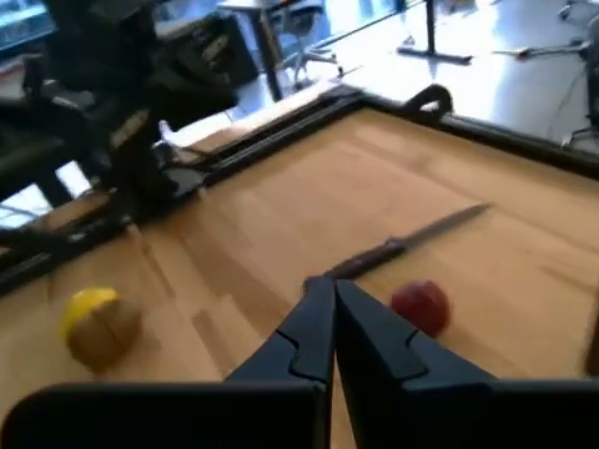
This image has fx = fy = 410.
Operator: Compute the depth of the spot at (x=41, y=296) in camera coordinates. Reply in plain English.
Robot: 19.4 in or so.
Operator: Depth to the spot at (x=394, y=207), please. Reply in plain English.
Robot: 18.1 in or so.
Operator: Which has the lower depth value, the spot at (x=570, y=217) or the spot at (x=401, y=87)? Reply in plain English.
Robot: The nearer one is the spot at (x=570, y=217).
